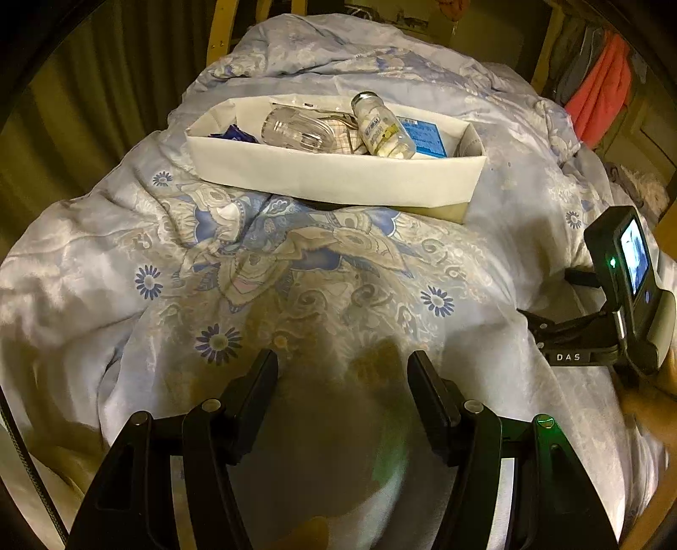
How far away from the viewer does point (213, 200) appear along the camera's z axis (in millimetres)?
259

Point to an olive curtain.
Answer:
[85,126]

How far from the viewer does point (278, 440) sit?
9.6cm

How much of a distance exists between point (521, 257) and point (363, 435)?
0.243m

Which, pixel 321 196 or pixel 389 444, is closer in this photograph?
pixel 389 444

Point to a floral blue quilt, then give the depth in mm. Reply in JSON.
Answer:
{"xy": [295, 270], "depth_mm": 184}

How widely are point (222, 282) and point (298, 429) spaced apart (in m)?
0.123

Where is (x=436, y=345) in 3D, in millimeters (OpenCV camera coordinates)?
(53, 32, 141)

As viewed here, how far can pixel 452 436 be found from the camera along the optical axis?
0.225ft

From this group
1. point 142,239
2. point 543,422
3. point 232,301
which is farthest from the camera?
point 142,239

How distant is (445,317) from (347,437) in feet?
0.317

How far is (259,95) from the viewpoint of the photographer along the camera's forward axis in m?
0.382

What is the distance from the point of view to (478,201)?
277 millimetres

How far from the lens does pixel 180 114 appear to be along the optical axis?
361mm

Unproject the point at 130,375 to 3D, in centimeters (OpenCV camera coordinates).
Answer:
(-11.4, 4.6, 10.0)

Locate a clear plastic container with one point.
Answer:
[292, 126]

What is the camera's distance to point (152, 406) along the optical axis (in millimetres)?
91

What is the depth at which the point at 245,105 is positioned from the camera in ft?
0.899

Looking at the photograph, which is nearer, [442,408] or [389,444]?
[442,408]

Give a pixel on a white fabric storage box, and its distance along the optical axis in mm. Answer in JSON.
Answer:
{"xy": [330, 173], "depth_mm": 216}

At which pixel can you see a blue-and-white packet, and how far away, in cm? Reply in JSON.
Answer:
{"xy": [425, 135], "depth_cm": 23.7}

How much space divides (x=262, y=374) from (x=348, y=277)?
89 millimetres

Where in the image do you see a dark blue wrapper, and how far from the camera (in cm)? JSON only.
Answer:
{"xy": [235, 134], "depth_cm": 20.7}
